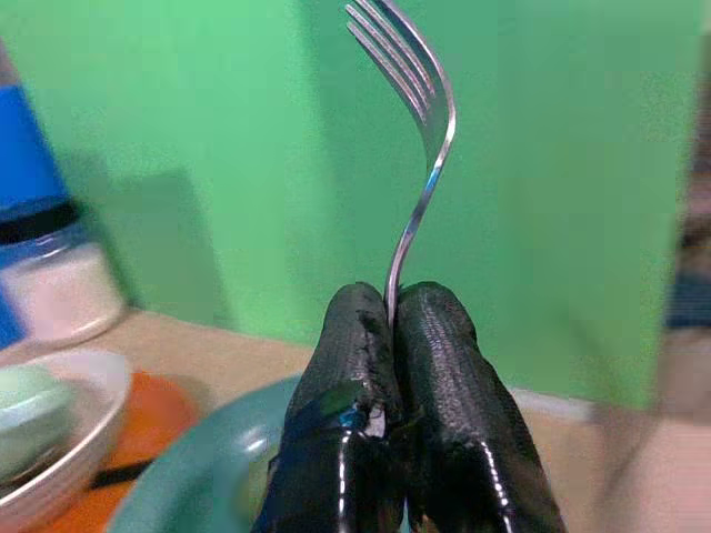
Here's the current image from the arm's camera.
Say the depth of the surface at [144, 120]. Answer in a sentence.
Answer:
The surface at [144, 120] appears at a camera distance of 0.396 m.
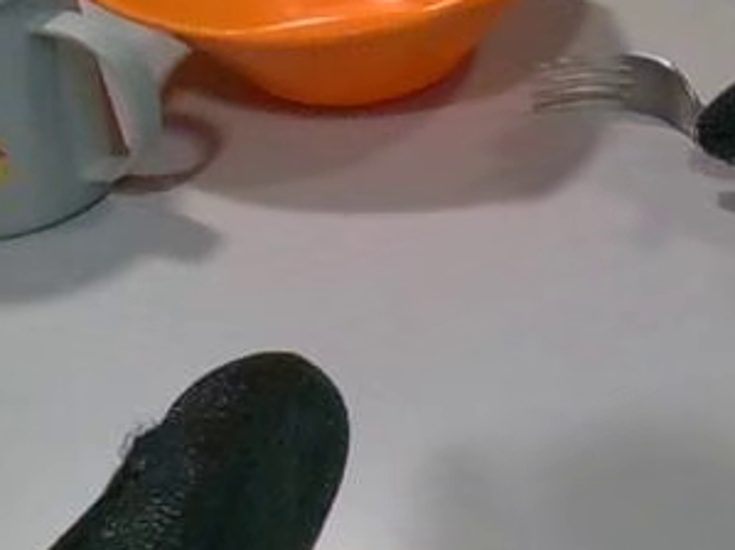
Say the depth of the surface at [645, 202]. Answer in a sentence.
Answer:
The surface at [645, 202] appears at a camera distance of 0.317 m.
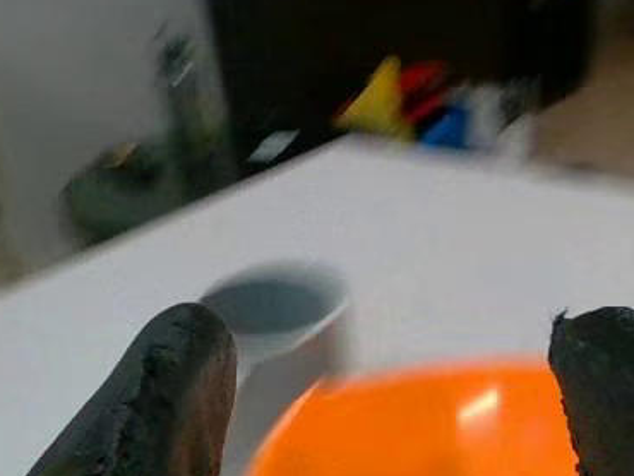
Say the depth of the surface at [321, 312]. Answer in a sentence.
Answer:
The surface at [321, 312] appears at a camera distance of 0.337 m.
